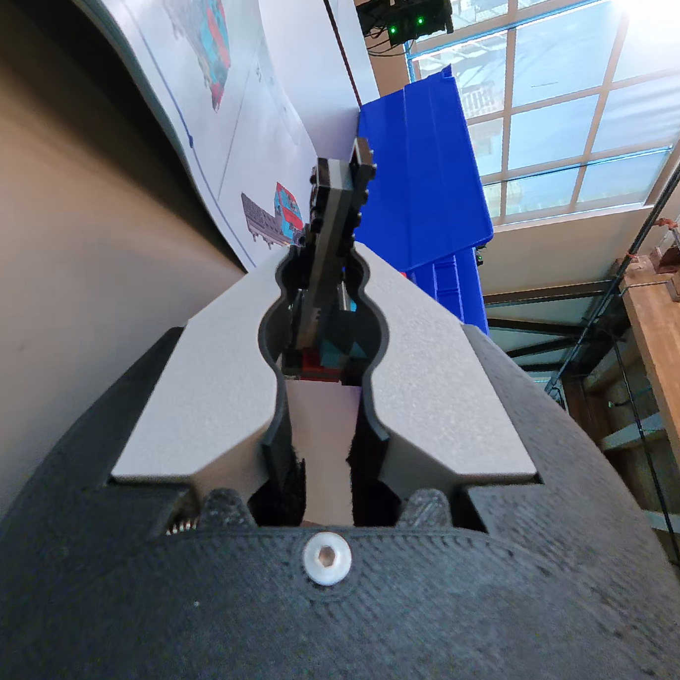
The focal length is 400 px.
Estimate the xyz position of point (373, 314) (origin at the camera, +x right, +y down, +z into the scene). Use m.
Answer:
(0.008, -0.007, 0.100)

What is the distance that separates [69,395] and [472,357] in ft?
0.29

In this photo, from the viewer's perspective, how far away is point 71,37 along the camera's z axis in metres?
0.09

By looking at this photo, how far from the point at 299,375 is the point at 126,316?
0.06 m

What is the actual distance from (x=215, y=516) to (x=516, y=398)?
5.7 cm

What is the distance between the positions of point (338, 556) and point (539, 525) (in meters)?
0.03

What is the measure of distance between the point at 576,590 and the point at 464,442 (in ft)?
0.08

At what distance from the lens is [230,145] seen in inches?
5.60

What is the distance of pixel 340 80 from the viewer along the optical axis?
35.2cm

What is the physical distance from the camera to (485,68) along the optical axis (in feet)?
8.99

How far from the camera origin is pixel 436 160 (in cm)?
31.1

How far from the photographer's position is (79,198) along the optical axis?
8.9 centimetres

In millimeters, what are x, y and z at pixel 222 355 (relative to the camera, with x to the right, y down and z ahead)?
(-26, 3, 87)

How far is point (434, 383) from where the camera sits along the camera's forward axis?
0.270 ft

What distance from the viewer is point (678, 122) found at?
3.16 meters

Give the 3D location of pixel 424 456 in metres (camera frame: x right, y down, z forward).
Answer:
(0.014, 0.018, 0.070)

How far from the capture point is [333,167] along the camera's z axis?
0.360 feet
